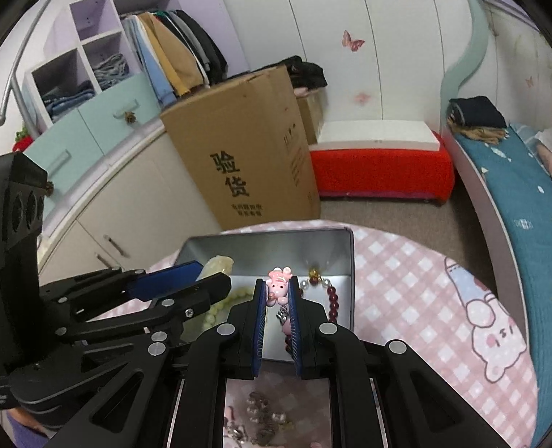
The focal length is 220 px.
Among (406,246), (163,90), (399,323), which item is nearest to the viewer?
(399,323)

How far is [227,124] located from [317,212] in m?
0.69

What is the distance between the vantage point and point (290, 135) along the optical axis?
802 mm

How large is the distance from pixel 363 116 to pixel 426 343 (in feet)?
4.48

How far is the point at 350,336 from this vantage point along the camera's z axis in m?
0.07

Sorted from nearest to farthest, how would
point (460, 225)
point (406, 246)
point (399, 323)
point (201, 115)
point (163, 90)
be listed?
point (399, 323)
point (406, 246)
point (201, 115)
point (163, 90)
point (460, 225)

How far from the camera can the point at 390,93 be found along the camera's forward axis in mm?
1012

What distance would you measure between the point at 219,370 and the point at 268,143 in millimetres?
729

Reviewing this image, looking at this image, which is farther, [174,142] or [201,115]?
[174,142]

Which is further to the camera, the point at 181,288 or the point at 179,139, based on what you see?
the point at 179,139

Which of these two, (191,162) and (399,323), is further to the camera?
(191,162)

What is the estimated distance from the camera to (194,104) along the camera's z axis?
651 millimetres

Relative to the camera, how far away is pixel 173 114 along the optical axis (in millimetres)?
710

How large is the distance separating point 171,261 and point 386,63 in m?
1.35

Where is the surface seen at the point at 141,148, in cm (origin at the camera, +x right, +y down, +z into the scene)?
(-51.7, -29.6, 71.6)

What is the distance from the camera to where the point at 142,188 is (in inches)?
29.03

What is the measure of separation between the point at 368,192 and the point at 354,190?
8.4 cm

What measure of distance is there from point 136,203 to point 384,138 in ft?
3.75

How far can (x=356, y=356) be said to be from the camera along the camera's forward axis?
60 millimetres

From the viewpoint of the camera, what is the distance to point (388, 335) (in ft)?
0.48

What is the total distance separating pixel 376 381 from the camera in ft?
0.20

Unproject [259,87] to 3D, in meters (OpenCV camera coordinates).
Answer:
(-0.050, -0.419, 0.594)

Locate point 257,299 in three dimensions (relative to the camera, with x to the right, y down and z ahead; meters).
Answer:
(-0.009, 0.035, 0.099)
